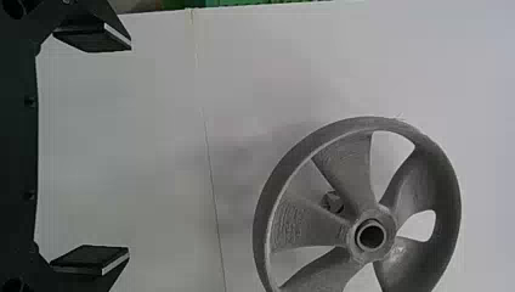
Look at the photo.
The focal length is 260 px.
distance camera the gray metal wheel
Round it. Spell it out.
thirteen inches
